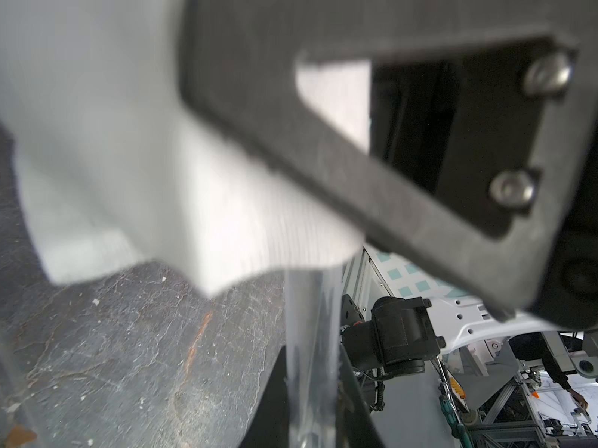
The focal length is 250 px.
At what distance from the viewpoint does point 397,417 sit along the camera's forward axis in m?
0.460

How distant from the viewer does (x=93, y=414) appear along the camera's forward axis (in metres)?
0.174

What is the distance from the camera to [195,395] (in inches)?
8.83

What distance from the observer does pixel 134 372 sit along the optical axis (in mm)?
199

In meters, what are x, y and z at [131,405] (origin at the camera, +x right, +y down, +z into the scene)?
(-0.121, 0.123, 0.190)

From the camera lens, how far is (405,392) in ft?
1.730

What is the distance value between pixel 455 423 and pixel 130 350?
29.87 inches

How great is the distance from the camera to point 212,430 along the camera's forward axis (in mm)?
223

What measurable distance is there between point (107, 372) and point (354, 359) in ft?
0.971

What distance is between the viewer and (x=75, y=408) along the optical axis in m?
0.169

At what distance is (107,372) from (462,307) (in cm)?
38.3

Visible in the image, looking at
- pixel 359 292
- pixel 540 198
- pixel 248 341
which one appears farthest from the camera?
pixel 359 292

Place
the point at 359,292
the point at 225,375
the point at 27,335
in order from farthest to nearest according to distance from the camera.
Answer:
the point at 359,292 → the point at 225,375 → the point at 27,335

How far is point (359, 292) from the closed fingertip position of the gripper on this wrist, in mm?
480

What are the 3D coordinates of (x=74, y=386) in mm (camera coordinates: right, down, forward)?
(-146, 99, 172)

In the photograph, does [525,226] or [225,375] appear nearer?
[525,226]

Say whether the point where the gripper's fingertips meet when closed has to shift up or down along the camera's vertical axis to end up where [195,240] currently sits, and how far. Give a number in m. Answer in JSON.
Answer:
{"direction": "up", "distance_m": 0.046}

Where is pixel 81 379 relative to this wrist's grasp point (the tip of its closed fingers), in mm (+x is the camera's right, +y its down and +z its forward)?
(-149, 49, 79)

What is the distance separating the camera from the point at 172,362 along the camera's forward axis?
22.1 cm

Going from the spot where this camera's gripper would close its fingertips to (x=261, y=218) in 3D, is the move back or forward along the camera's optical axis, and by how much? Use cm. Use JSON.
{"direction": "back", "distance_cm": 5.0}

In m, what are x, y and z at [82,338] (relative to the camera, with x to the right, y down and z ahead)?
(-0.152, 0.075, 0.184)

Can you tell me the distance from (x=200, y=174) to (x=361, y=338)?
0.382 metres

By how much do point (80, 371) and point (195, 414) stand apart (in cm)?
9.3

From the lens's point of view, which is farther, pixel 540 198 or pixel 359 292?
pixel 359 292

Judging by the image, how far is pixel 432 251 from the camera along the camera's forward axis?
0.159ft

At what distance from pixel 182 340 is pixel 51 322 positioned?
0.301ft

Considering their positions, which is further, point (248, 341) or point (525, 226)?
point (248, 341)
